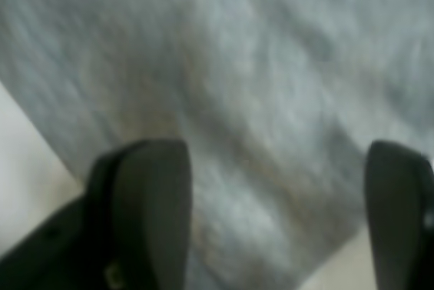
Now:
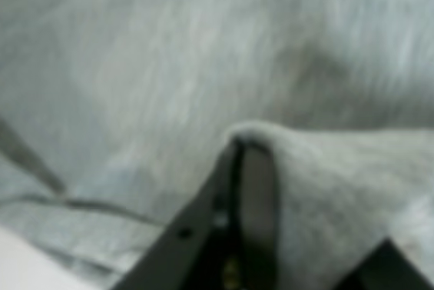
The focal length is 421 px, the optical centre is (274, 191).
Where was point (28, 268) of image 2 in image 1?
out of view
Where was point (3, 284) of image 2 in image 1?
out of view
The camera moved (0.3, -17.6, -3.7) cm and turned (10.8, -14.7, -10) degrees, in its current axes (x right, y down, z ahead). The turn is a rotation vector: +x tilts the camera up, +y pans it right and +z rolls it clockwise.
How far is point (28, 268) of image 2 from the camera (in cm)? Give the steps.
Match in image 1: out of view, so can't triangulate
Estimated depth ≈ 32.6 cm
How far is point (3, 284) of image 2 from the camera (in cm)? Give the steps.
Match in image 1: out of view, so can't triangulate
Estimated depth ≈ 33.5 cm
